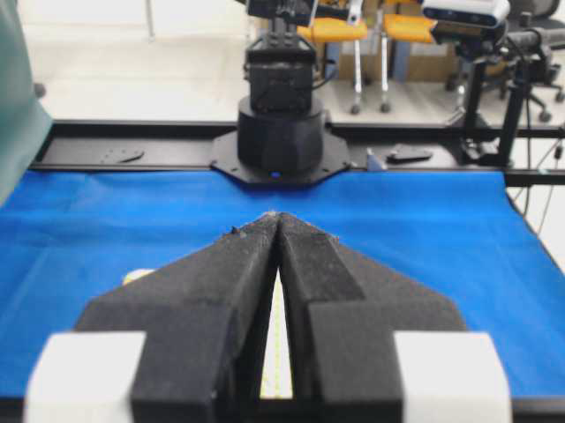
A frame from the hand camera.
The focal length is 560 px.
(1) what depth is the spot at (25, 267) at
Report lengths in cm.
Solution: 62.9
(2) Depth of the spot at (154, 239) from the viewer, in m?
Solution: 0.680
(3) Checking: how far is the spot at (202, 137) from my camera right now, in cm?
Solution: 92.5
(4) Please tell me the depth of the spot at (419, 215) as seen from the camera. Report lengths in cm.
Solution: 73.5
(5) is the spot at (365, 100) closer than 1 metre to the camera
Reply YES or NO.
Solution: NO.
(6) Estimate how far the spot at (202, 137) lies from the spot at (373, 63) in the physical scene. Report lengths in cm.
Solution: 282.1
